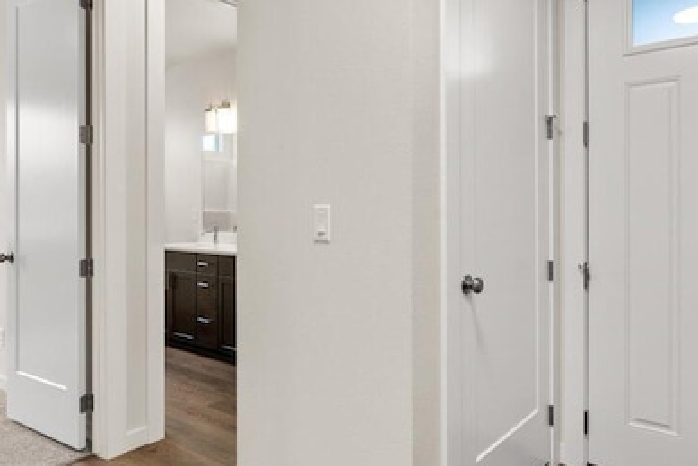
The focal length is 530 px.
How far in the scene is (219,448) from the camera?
2907mm

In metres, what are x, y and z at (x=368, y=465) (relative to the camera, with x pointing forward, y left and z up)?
(1.70, -0.07, -0.72)

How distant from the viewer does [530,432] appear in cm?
224

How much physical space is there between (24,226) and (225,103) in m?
2.52

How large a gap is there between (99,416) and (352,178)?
201 cm

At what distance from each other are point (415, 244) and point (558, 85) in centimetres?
133

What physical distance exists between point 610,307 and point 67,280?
2666 mm

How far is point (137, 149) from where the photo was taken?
2954 mm

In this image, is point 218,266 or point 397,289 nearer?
point 397,289

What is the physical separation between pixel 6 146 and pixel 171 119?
206 cm

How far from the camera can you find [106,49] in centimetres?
280

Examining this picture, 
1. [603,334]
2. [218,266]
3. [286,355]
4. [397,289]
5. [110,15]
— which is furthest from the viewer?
[218,266]

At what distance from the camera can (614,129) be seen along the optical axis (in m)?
2.21

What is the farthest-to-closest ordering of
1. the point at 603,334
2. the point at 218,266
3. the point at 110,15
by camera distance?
the point at 218,266
the point at 110,15
the point at 603,334

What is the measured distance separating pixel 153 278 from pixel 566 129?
2.25 m

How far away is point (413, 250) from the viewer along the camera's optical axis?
1.57 metres

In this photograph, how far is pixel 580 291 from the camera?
2.35 m

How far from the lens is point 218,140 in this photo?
553 centimetres

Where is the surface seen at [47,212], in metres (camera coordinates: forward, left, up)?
(3.11, 1.56, 0.12)

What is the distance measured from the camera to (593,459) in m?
2.35

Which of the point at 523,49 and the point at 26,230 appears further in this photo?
the point at 26,230

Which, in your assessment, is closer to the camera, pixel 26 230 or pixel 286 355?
pixel 286 355

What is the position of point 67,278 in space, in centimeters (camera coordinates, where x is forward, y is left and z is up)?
(297, 139, -22)
